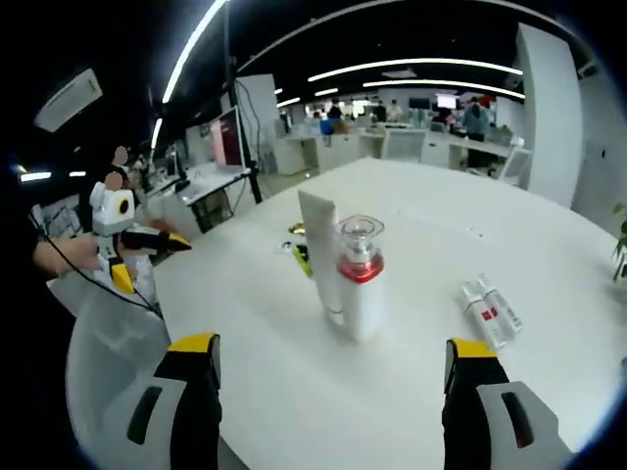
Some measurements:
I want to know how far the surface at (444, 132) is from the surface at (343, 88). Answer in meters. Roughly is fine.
Approximately 3.48 m

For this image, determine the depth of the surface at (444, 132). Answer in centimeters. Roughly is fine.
Approximately 277 cm

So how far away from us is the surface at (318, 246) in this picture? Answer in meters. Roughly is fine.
Approximately 0.21 m

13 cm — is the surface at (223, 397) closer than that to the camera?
No

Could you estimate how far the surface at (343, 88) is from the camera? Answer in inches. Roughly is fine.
Approximately 183 in

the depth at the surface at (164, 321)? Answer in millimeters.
Approximately 308 mm

